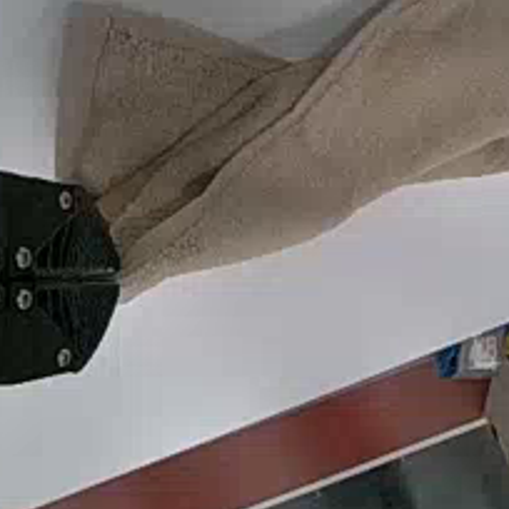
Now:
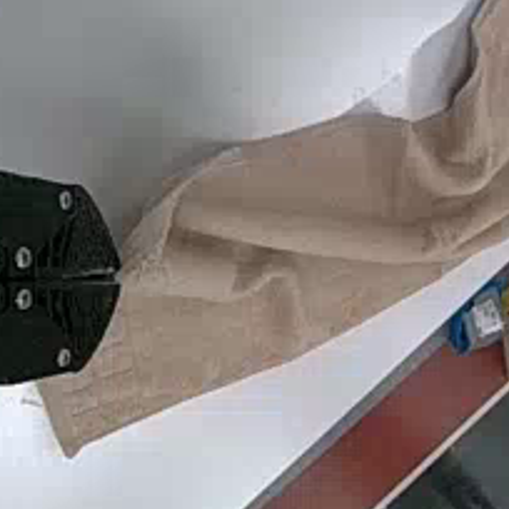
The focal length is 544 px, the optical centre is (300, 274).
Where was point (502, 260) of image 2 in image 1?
[506, 319]
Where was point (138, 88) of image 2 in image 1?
out of view
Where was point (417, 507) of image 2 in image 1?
[348, 500]
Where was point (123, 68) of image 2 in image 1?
out of view
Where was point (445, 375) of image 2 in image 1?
[421, 390]
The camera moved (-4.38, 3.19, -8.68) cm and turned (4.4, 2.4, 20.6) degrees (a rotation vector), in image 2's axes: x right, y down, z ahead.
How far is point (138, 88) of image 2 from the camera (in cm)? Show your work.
Same point in image 1: out of view, so can't triangulate
Depth ≈ 32.1 cm
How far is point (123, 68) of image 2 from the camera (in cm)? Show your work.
Same point in image 1: out of view, so can't triangulate
Depth ≈ 31.1 cm
